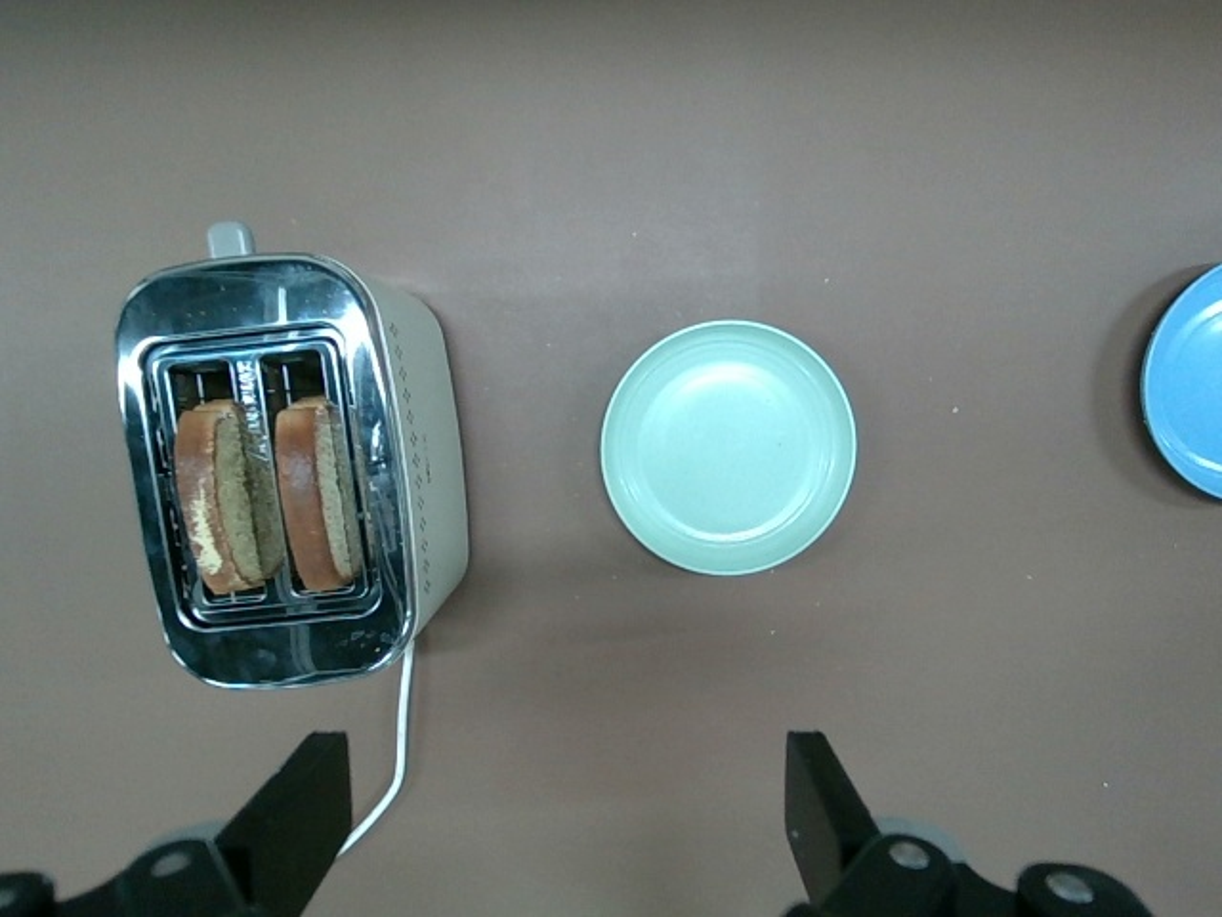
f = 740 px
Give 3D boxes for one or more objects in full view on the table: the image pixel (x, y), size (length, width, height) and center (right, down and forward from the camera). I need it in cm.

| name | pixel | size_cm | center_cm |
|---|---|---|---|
| mint green plate | [730, 447] | [19.4, 19.3, 2.0] | [9.2, -0.8, 58.7] |

